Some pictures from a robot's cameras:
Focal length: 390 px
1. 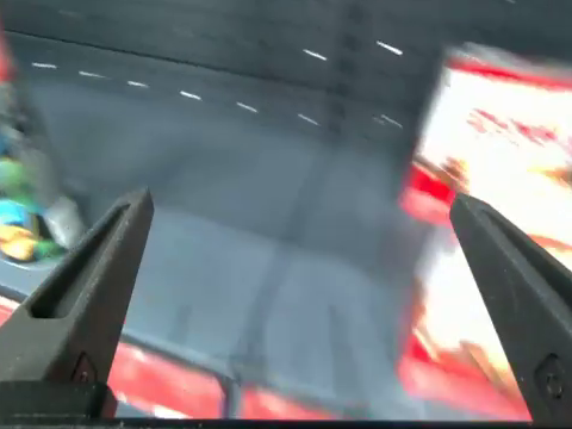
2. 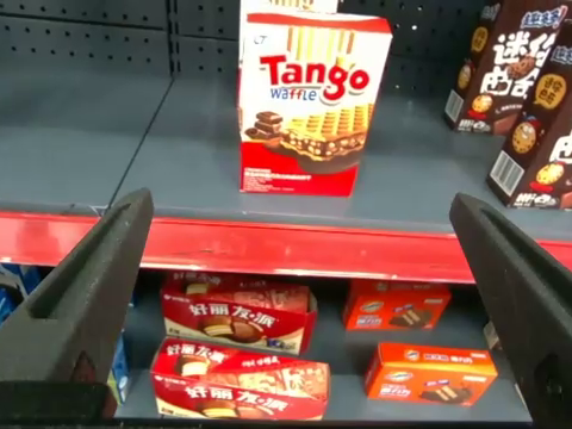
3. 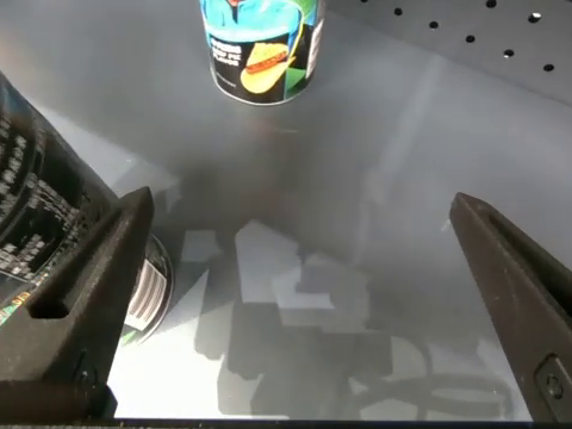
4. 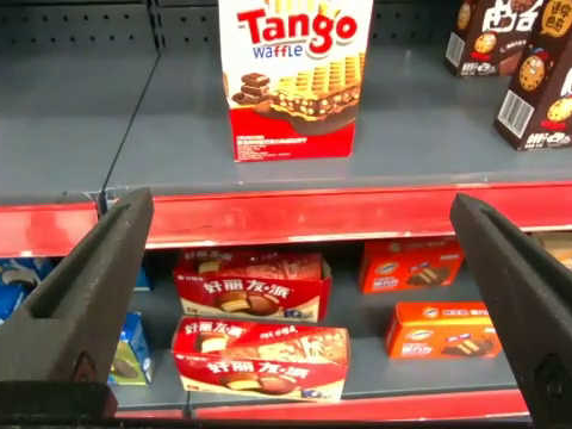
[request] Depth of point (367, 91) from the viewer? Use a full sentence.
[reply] Point (367, 91) has a depth from the camera of 41.4 centimetres.
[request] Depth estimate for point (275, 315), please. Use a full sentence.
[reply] The camera sees point (275, 315) at a depth of 64.1 centimetres.
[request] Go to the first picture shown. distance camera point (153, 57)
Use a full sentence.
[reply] The distance from the camera to point (153, 57) is 45.1 centimetres.
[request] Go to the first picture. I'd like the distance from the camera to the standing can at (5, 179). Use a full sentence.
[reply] Measured from the camera, the standing can at (5, 179) is 25.2 centimetres away.
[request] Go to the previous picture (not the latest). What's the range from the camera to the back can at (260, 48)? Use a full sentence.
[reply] Relative to the camera, the back can at (260, 48) sits at a depth of 19.4 centimetres.
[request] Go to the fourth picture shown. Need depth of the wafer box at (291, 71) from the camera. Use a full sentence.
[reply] The estimated depth of the wafer box at (291, 71) from the camera is 26.7 centimetres.
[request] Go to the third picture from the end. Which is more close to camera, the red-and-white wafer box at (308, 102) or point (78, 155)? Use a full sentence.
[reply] Comparing the red-and-white wafer box at (308, 102) and point (78, 155), the smaller distance from the camera belongs to the red-and-white wafer box at (308, 102).
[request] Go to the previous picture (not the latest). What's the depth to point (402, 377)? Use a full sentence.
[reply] The estimated depth of point (402, 377) from the camera is 18.5 centimetres.
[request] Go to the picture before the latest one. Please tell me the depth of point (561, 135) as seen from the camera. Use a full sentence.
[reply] The estimated depth of point (561, 135) from the camera is 24.8 centimetres.
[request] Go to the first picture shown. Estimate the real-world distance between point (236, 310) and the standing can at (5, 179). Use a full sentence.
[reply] A straight line from point (236, 310) to the standing can at (5, 179) would be 18.0 centimetres long.
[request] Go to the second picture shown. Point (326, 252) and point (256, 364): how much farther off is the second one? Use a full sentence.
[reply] Relative to the camera, point (256, 364) is deeper than point (326, 252) by 19.7 centimetres.
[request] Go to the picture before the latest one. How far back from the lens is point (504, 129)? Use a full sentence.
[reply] Point (504, 129) has a depth from the camera of 25.0 centimetres.
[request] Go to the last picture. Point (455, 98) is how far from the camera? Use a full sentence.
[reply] The distance between the lens and point (455, 98) is 40.7 centimetres.
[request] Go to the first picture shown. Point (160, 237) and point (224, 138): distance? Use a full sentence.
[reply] Going straight from point (160, 237) to point (224, 138) covers 16.3 centimetres.
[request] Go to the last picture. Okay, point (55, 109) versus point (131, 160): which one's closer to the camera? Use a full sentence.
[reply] Weighing point (55, 109) against point (131, 160) for camera distance, the nearer is point (131, 160).
